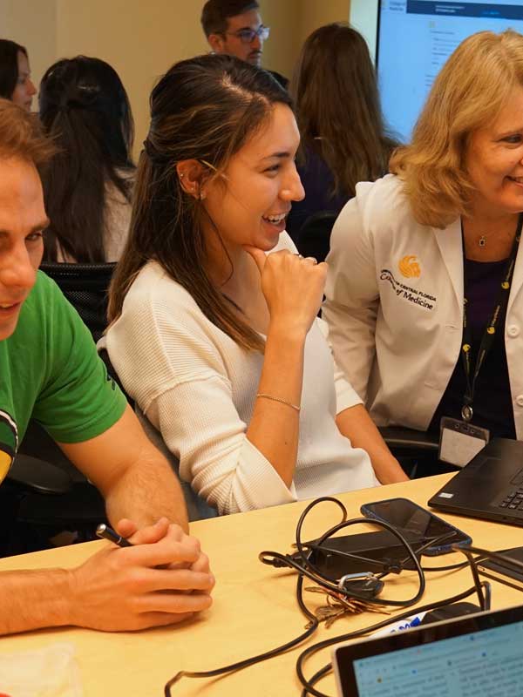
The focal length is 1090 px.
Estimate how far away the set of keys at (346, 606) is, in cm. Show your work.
Edge pixels: (306, 587), (387, 613)
Actual size ≈ 10.6 cm
Apparent size = √((387 − 306)² + (613 − 587)²) = 85 px
Distance from the camera = focal length × actual size / apparent size = 1090 × 10.6 / 85 = 135.9 cm
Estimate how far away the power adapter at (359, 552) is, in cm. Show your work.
Edge pixels: (306, 563), (403, 548)
Actual size ≈ 13.2 cm
Apparent size = √((403 − 306)² + (563 − 548)²) = 98 px
Distance from the camera = focal length × actual size / apparent size = 1090 × 13.2 / 98 = 146.8 cm
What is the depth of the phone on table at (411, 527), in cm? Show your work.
Edge pixels: (360, 507), (471, 543)
Actual size ≈ 16.8 cm
Apparent size = √((471 − 360)² + (543 − 507)²) = 117 px
Distance from the camera = focal length × actual size / apparent size = 1090 × 16.8 / 117 = 156.5 cm
